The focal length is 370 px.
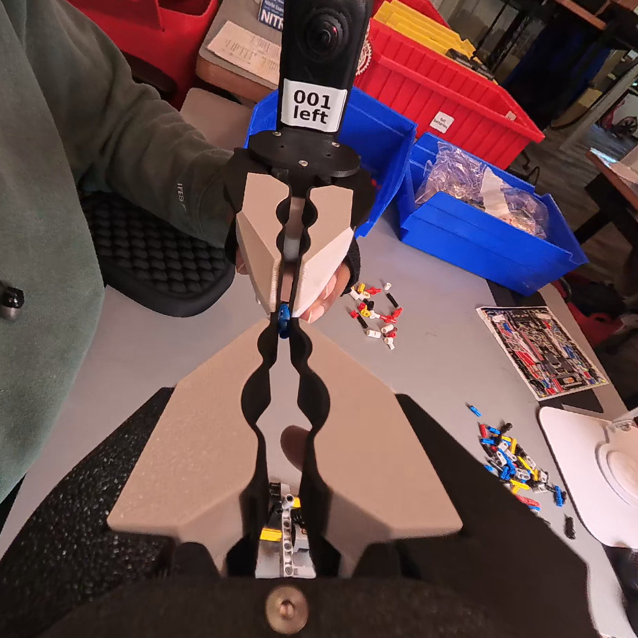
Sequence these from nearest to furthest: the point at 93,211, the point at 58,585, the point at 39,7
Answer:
the point at 58,585, the point at 39,7, the point at 93,211

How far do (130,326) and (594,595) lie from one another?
0.523 metres

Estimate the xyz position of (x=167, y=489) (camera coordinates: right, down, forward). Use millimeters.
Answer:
(-29, 33, 64)

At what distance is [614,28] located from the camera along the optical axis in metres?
2.745

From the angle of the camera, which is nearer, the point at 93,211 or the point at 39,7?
the point at 39,7

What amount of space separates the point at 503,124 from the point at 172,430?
957 millimetres

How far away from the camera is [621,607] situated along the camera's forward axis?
14.30 inches

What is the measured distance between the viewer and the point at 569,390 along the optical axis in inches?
22.43

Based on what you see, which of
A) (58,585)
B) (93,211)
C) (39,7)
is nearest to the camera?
(58,585)

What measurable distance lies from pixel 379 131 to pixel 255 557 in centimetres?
71.0

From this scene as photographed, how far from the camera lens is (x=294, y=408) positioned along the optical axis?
349 mm

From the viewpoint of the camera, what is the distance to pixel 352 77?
0.233 meters

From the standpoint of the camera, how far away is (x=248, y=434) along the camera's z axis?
3.09 inches

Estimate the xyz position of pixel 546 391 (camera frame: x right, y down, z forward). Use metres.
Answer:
(0.319, 0.110, 0.542)

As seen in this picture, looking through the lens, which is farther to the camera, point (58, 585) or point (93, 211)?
point (93, 211)

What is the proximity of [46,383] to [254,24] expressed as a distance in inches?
37.98

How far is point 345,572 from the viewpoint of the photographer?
0.824ft

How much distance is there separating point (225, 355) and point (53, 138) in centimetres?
28.7

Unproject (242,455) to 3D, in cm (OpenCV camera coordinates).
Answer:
(-1.7, 2.9, 7.3)

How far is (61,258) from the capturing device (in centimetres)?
26.9

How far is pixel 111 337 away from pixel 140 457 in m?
0.288

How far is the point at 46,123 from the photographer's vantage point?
0.897 ft
